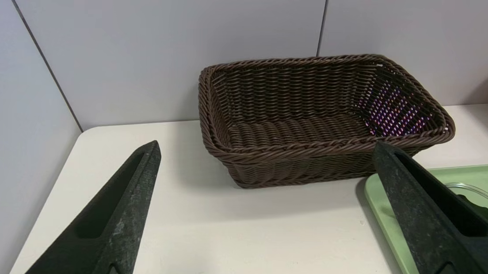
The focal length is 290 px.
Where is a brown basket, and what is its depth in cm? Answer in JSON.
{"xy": [314, 110], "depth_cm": 48.5}
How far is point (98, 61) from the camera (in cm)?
42.0
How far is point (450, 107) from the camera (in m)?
0.522
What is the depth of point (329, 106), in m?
0.482
